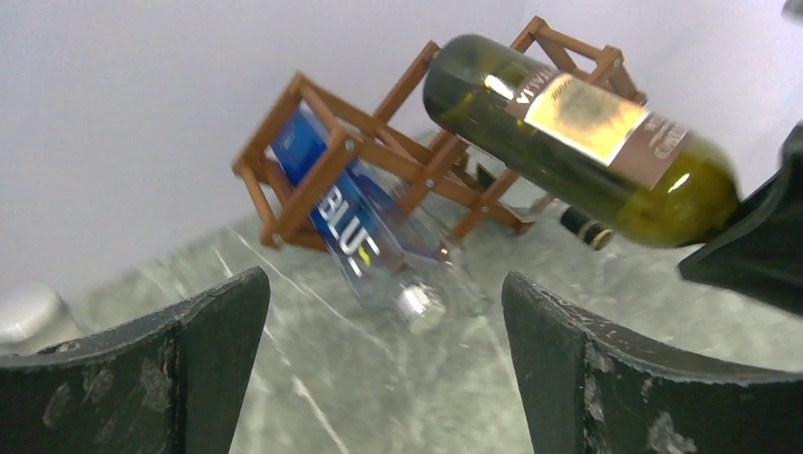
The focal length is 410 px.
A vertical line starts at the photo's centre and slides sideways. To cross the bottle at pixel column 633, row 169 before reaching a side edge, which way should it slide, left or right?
Right.

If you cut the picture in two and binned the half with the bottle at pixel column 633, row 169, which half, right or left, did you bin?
Right.

